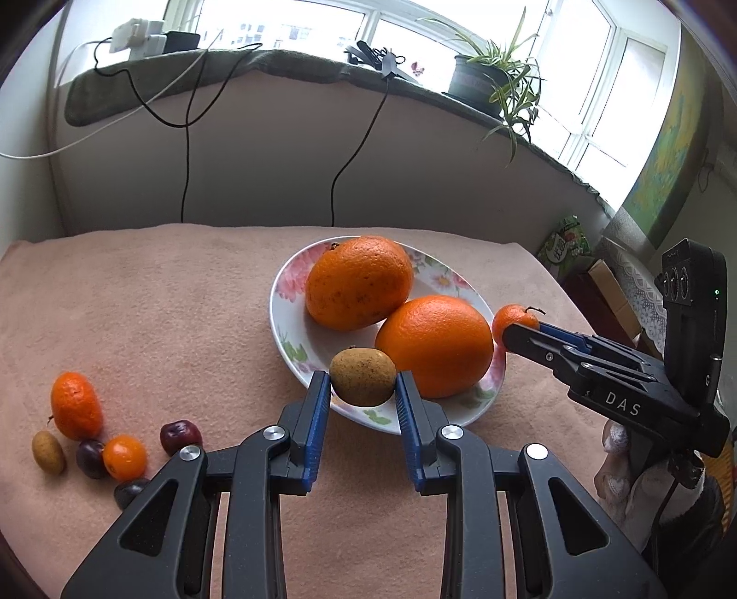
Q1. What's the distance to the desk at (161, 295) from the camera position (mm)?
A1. The desk at (161, 295) sits about 181 millimetres away.

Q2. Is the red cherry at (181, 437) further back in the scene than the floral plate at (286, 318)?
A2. No.

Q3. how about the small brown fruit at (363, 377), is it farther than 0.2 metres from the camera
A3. No.

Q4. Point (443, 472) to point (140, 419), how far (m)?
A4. Roughly 0.163 metres in a straight line.

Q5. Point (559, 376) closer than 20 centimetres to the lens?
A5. Yes.

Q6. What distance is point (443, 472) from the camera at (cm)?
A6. The depth is 6.6 centimetres.

